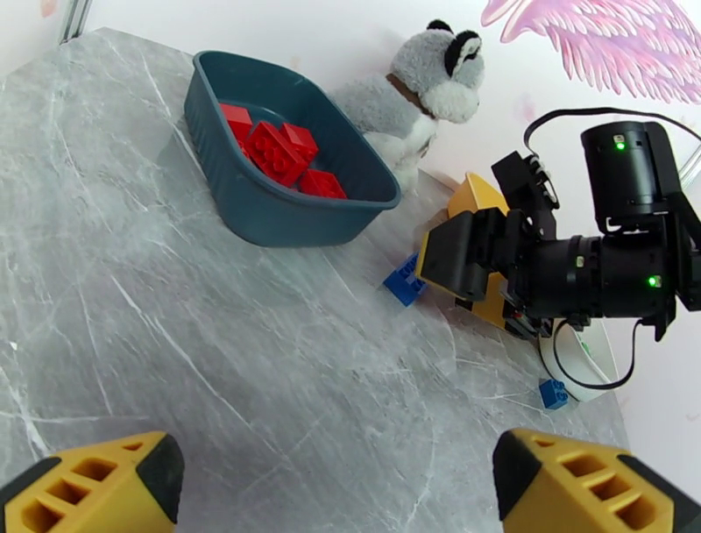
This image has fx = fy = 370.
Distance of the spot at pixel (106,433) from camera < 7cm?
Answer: no
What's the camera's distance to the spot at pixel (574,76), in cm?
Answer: approx. 45.0cm
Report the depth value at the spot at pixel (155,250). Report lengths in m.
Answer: approx. 0.224m
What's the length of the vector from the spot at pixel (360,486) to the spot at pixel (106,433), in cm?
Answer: approx. 14.9cm
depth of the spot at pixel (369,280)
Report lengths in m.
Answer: approx. 0.328m
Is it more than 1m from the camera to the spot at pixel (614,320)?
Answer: no
